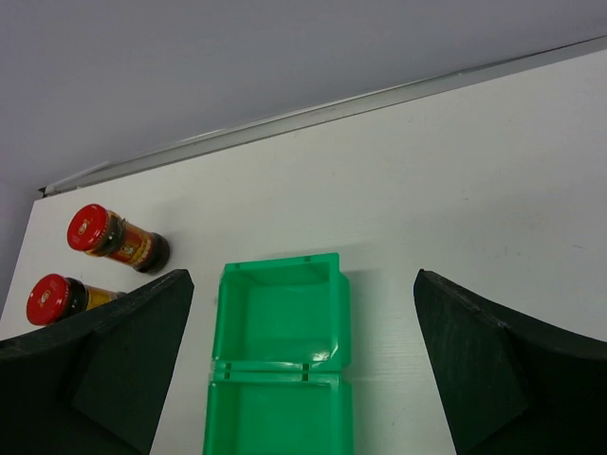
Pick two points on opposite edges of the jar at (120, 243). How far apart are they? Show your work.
True span ≈ 14.6 cm
Edges: (72, 220), (164, 265)
Span in the image = √((164 − 72)² + (265 − 220)²) = 102 px
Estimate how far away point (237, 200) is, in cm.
58.0
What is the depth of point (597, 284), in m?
0.365
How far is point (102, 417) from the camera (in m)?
0.085
